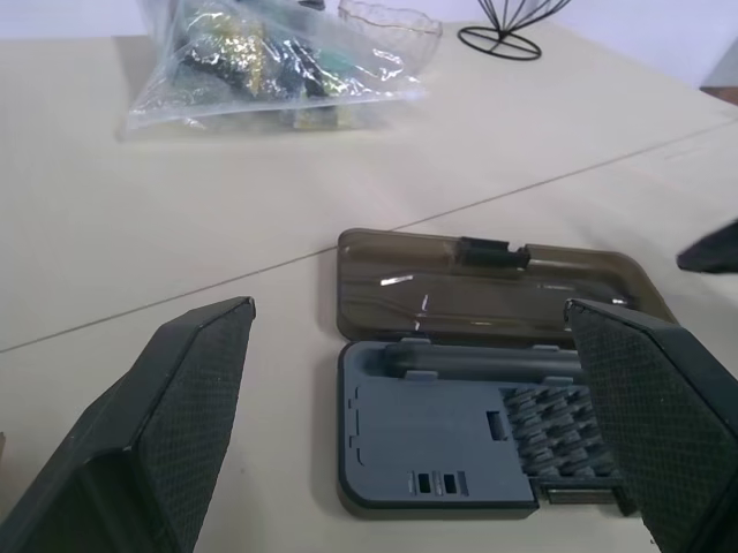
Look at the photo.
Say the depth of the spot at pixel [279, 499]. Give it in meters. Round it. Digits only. 0.17
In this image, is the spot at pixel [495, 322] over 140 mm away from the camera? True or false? true
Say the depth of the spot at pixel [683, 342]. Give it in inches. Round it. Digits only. 3
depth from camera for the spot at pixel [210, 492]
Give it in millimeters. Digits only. 75
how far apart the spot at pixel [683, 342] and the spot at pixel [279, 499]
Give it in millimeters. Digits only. 149
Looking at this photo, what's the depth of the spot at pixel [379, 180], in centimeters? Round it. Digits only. 34
